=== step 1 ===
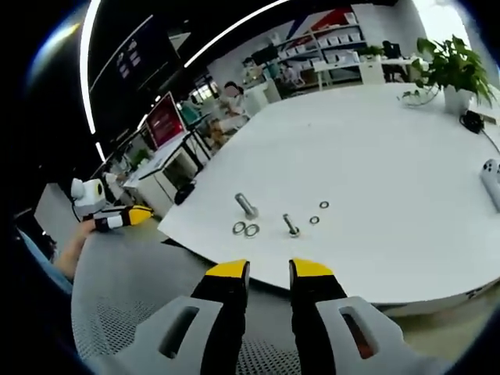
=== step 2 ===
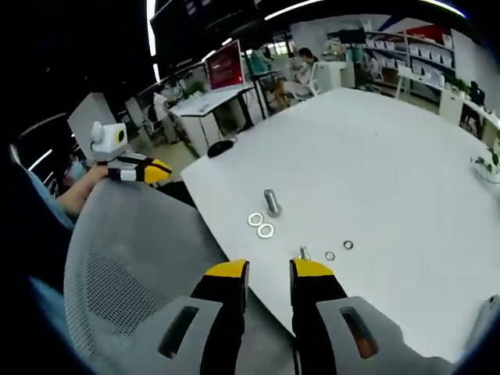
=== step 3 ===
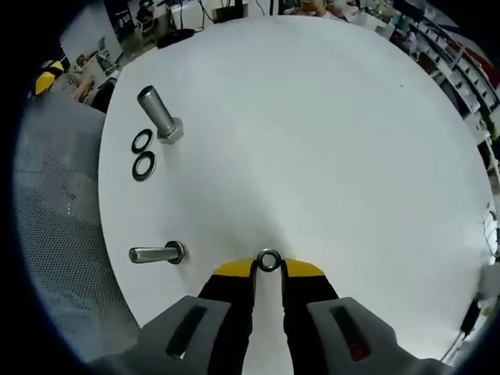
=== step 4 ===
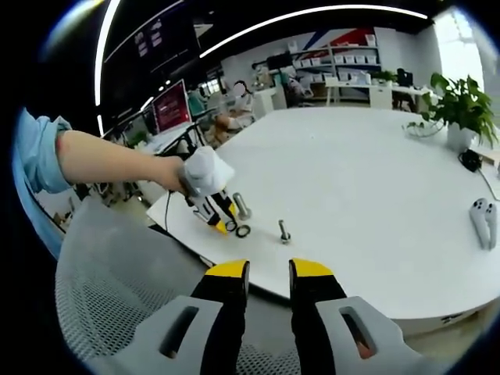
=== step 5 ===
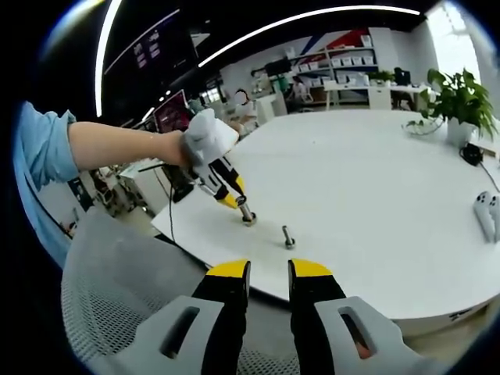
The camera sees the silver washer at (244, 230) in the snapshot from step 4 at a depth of 36.0 cm.
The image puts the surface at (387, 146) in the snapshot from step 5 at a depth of 47.1 cm.
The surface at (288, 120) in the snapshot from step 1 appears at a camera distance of 76.8 cm.
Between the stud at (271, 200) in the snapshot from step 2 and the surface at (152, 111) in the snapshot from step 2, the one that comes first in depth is the stud at (271, 200) in the snapshot from step 2.
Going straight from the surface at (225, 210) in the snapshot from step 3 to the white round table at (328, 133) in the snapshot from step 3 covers 13.4 cm.
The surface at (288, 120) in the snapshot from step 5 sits 108.6 cm from the camera.
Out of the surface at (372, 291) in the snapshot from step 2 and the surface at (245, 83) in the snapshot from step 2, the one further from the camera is the surface at (245, 83) in the snapshot from step 2.
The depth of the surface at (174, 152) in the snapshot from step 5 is 25.1 cm.
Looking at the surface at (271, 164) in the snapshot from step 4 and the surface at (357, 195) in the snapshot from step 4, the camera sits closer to the surface at (357, 195) in the snapshot from step 4.
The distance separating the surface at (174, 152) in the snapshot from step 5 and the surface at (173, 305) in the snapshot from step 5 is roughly 25.3 cm.
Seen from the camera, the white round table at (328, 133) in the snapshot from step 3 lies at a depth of 16.6 cm.
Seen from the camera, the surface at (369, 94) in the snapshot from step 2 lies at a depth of 77.0 cm.
